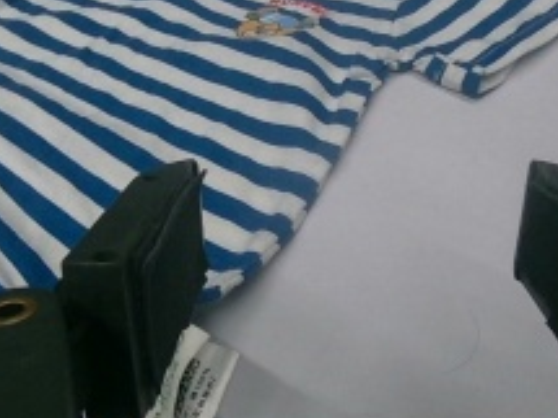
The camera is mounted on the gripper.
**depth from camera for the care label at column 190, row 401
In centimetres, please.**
Somewhere near 13.4 cm.

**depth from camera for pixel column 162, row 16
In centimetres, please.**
It's about 28.2 cm away.

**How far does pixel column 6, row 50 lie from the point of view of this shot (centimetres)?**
28.2 cm or so.

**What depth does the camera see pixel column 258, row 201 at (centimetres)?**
Estimated at 19.0 cm.

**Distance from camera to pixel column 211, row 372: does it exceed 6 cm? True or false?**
True.

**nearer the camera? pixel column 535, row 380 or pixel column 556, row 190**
Going with pixel column 556, row 190.

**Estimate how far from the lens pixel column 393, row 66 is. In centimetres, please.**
It's 22.9 cm away.

